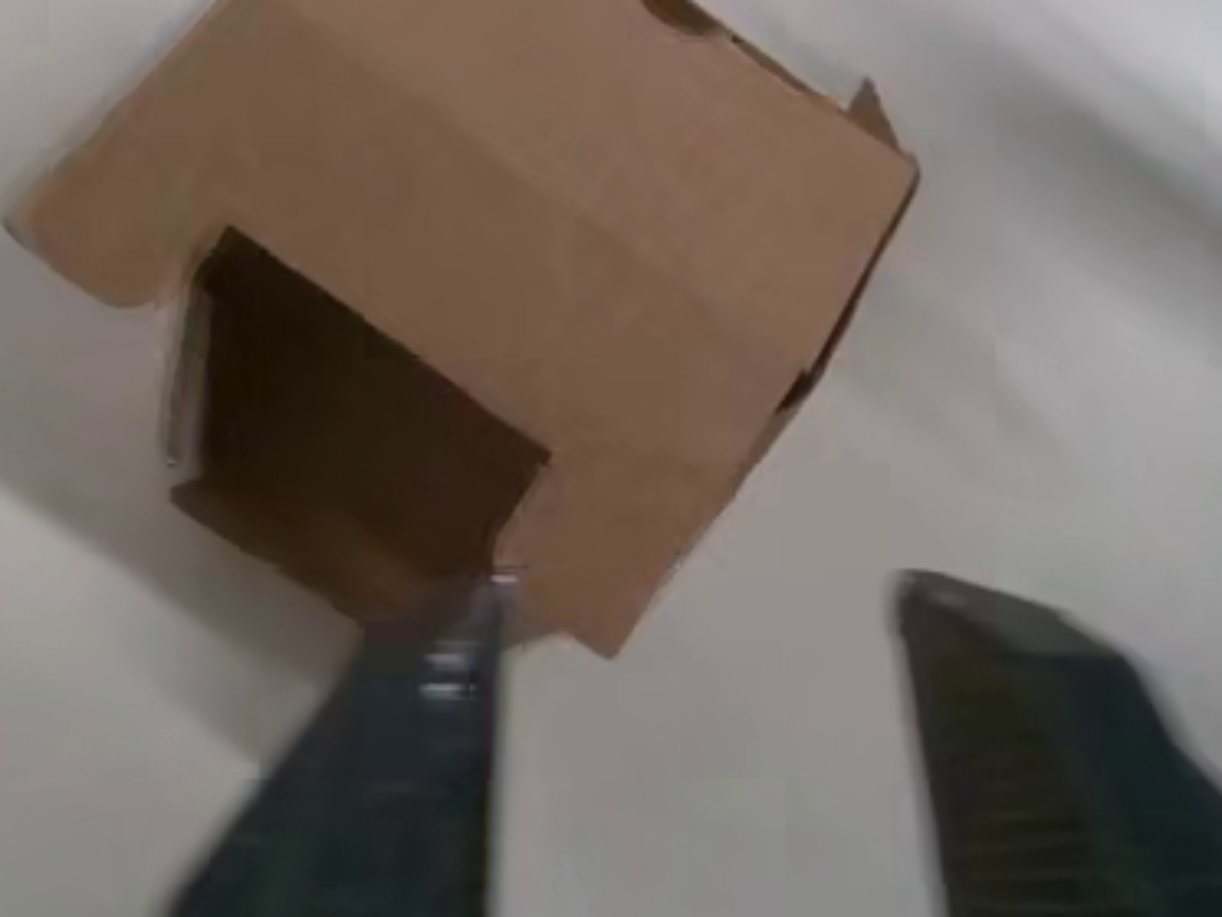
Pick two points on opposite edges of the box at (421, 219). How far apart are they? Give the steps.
Actual size ≈ 7.6 cm
Edge pixels: (182, 37), (749, 469)
Size in pixels = sqrt((749 - 182)^2 + (469 - 37)^2) = 713 px
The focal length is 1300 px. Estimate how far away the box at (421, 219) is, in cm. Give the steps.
Depth = focal length * actual size / size in pixels = 1300 * 7.6 / 713 = 13.9 cm
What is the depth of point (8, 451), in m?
0.164
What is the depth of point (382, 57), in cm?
14.2
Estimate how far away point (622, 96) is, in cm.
15.6
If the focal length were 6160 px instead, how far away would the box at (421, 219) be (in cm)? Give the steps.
Depth = focal length * actual size / size in pixels = 6160 * 7.6 / 713 = 65.7 cm
